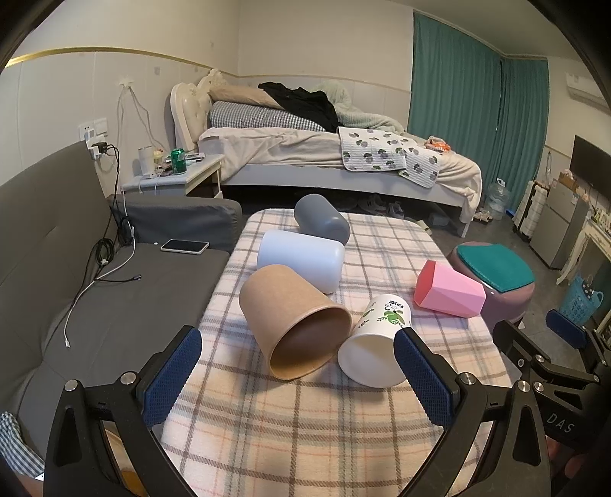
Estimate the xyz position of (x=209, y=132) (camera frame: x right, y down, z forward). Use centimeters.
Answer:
(-55.6, -83.2, 127.8)

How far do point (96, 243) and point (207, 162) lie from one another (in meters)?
0.694

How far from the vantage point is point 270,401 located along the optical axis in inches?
7.52

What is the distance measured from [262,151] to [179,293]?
1.044 m

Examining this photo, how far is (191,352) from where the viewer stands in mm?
92

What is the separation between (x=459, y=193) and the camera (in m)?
1.304

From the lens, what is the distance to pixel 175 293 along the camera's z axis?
56.5 cm

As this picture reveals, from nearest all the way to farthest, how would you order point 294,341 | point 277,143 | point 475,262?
1. point 294,341
2. point 475,262
3. point 277,143

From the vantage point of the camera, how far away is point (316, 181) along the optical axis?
1369 mm

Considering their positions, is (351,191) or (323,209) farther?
(351,191)

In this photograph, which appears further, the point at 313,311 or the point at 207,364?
the point at 207,364

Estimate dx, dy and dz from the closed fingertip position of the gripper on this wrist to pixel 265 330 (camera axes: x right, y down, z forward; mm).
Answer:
(-23, 18, 46)

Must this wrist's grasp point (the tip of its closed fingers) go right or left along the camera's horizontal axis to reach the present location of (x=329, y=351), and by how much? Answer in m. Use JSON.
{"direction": "right", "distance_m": 0.034}

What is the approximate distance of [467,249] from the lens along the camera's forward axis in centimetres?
50.7

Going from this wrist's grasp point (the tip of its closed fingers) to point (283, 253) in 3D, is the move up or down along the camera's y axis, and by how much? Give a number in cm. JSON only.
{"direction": "up", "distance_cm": 4.5}

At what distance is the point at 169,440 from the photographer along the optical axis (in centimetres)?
14.3

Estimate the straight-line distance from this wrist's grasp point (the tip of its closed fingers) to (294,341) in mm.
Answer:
127

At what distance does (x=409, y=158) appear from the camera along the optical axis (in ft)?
4.041

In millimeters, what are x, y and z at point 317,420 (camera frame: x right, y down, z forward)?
(19, 143, 177)

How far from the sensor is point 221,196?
1.349m

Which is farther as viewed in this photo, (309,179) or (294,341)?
(309,179)

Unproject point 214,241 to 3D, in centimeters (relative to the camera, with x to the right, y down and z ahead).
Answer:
(-27.4, -6.9, 75.1)

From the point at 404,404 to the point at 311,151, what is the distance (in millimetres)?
1368

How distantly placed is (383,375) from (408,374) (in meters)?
0.123

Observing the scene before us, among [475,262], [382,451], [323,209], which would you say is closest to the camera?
[382,451]

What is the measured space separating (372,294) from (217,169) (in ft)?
4.105

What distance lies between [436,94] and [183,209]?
10.517 feet
